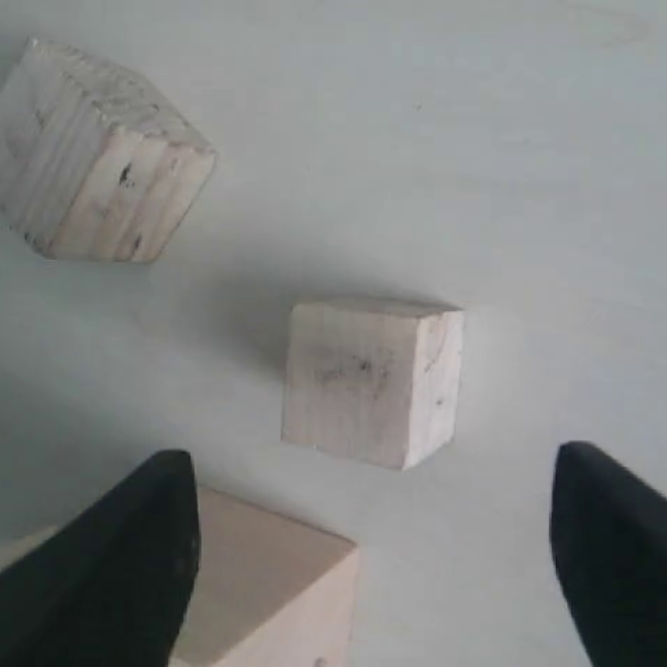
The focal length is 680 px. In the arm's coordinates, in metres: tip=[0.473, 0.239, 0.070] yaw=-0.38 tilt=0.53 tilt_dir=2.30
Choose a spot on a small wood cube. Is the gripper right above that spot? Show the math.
Small wood cube: at (373, 382)
Where the gripper would land: (512, 388)
Gap right in the picture ≈ -0.027 m
Gap up in the picture ≈ 0.006 m
Picture right, in the arm's axes = (cos(yaw), sin(yaw)) = (cos(-0.38), sin(-0.38)) = (0.929, -0.371)
Picture up, in the arm's axes = (-sin(yaw), cos(yaw)) = (0.371, 0.929)
Move = gap right * picture right + gap up * picture up = -0.027 * (0.929, -0.371) + 0.006 * (0.371, 0.929) = (-0.023, 0.016) m
New position = tip + move = (0.473, 0.239) + (-0.023, 0.016) = (0.450, 0.255) m
Length of the move = sqrt((-0.023)^2 + 0.016^2) = 0.028 m
Lined up (within 0.02 m)? 0.028 >= 0.02, so no
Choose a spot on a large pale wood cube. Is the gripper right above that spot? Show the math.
Large pale wood cube: at (95, 167)
Where the gripper would land: (512, 388)
Gap right in the picture ≈ -0.122 m
Gap up in the picture ≈ 0.062 m
Picture right, in the arm's axes = (cos(yaw), sin(yaw)) = (cos(-0.38), sin(-0.38)) = (0.929, -0.371)
Picture up, in the arm's axes = (-sin(yaw), cos(yaw)) = (0.371, 0.929)
Move = gap right * picture right + gap up * picture up = -0.122 * (0.929, -0.371) + 0.062 * (0.371, 0.929) = (-0.090, 0.103) m
New position = tip + move = (0.473, 0.239) + (-0.090, 0.103) = (0.383, 0.342) m
Length of the move = sqrt((-0.090)^2 + 0.103^2) = 0.137 m
Lined up (within 0.02 m)? 0.137 >= 0.02, so no
